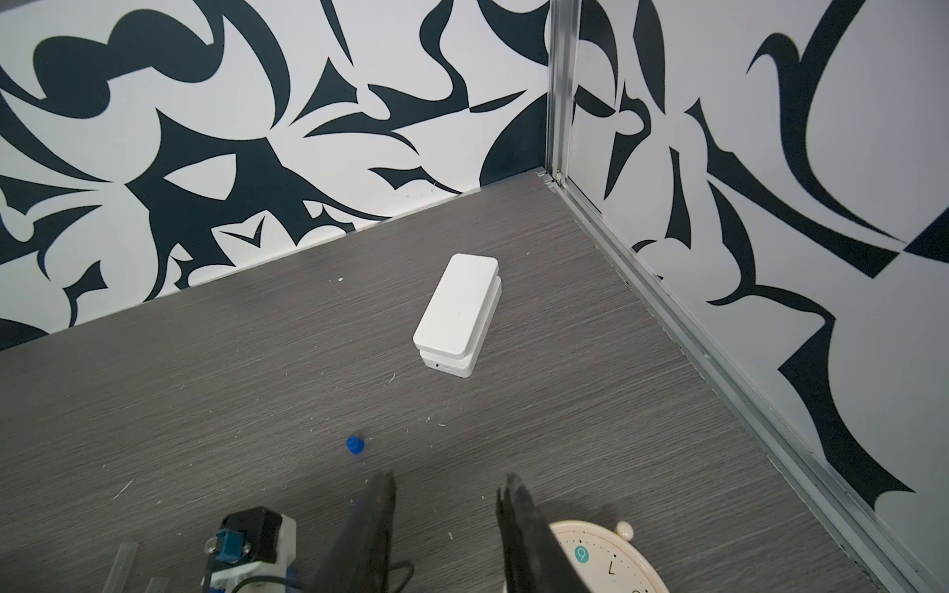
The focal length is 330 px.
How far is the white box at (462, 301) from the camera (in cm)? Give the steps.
Physical size ≈ 14.5 cm
Endpoints: (437, 369), (479, 256)
Size in pixels = √((479 - 437)² + (369 - 256)²) = 121 px
Distance from the camera = focal length × physical size / size in pixels = 330 × 14.5 / 121 = 39.5 cm
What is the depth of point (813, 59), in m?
0.243
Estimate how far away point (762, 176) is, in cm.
30.3
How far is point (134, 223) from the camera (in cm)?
55.3
